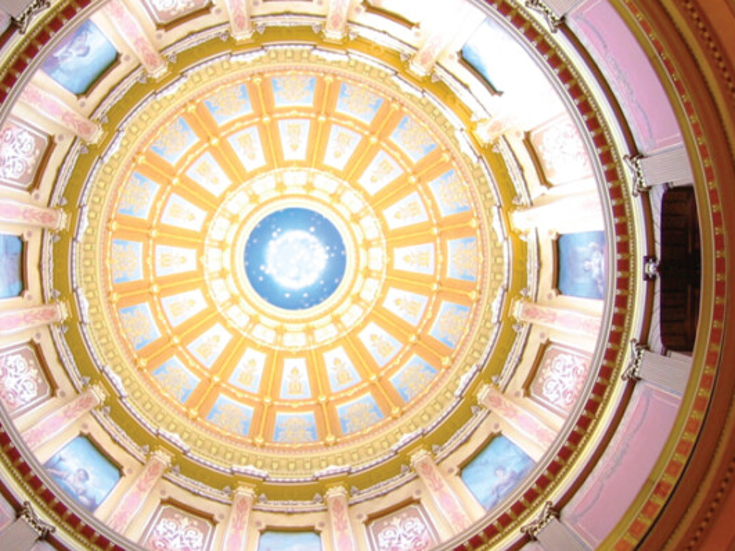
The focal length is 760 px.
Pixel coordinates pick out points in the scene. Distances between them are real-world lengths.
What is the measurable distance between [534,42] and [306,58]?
782 centimetres

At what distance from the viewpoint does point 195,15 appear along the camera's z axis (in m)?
17.7

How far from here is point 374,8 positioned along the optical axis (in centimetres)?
1783

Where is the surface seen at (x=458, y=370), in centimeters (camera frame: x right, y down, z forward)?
(257, 274, 2228)

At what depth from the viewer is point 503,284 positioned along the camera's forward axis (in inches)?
834

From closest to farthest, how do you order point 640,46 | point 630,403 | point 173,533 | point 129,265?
1. point 640,46
2. point 630,403
3. point 173,533
4. point 129,265

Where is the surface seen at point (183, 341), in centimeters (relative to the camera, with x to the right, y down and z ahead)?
(-596, 213, 2415)

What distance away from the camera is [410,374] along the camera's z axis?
23.8m

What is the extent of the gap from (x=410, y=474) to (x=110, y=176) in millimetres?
11524

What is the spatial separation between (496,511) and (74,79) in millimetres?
13308

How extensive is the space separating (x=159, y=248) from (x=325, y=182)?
589 cm

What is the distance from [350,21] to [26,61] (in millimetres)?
7834

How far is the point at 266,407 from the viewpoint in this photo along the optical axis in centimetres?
2406

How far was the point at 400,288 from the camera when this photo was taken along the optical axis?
991 inches

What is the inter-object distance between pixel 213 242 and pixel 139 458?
815 cm

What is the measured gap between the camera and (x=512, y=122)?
18.4 meters

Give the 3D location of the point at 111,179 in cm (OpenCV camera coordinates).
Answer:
(-714, -268, 2076)

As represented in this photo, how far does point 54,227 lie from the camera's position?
61.2ft

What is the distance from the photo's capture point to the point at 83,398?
19.2m

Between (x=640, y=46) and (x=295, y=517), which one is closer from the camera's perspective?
(x=640, y=46)

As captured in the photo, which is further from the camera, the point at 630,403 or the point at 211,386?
the point at 211,386

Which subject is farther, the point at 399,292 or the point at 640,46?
the point at 399,292

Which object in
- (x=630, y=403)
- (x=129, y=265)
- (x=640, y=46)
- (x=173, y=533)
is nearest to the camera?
(x=640, y=46)
